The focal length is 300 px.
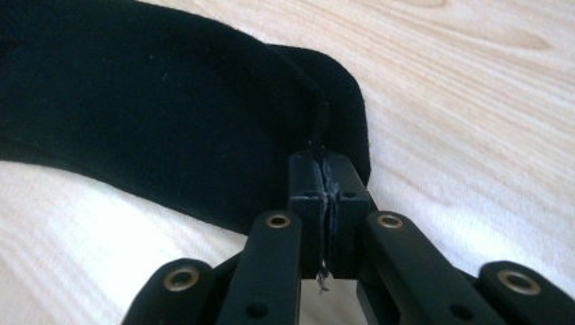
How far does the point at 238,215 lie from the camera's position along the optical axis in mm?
93

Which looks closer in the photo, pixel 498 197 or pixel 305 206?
pixel 305 206

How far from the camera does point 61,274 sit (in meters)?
0.109

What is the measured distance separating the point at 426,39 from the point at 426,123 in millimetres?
46

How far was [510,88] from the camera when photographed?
0.423 feet

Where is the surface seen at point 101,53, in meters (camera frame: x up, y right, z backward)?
(0.050, -0.085, -0.134)

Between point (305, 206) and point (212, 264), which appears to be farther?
point (212, 264)

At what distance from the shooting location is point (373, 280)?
7.0cm

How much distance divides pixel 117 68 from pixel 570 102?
0.643 ft

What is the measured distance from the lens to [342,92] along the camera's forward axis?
111 millimetres

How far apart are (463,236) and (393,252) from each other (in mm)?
64

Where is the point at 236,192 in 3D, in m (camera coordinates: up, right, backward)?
(-0.010, -0.016, -0.096)

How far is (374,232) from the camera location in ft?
0.224

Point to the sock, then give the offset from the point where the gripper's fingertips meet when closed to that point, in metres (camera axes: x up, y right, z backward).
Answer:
(149, 102), offset (0.031, -0.064, -0.006)

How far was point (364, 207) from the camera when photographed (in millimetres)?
75

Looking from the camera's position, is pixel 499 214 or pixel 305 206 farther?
pixel 499 214

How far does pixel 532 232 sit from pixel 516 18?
0.105 m

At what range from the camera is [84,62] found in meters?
0.132
